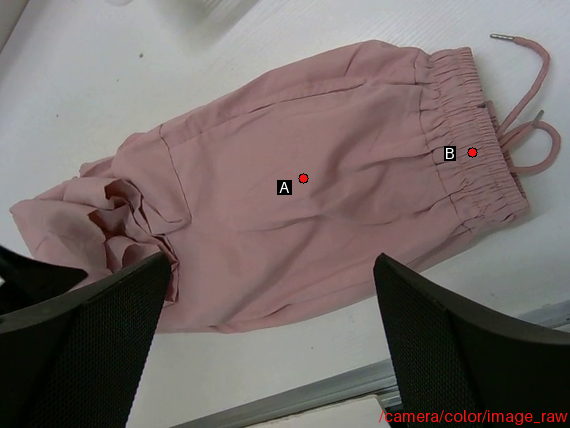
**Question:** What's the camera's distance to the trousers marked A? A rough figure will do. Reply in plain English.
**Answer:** It's 33 centimeters away.

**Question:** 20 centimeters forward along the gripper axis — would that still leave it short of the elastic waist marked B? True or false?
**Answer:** False

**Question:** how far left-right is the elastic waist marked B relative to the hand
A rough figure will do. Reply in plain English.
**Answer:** Maybe 15 centimeters to the right.

